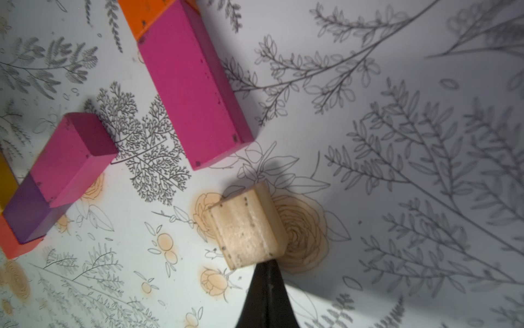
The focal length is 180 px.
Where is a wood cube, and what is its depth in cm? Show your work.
Position in the image: (246, 227)
Endpoints: (217, 242), (279, 215)
Size in pixels = √((279 - 217)² + (242 - 215)²) = 68 px
True size ≈ 3.1 cm
Distance = focal length · true size / size in pixels = 180 · 3.1 / 68 = 8.2 cm
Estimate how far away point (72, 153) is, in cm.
10.6
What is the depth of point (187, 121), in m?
0.08
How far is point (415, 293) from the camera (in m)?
0.08
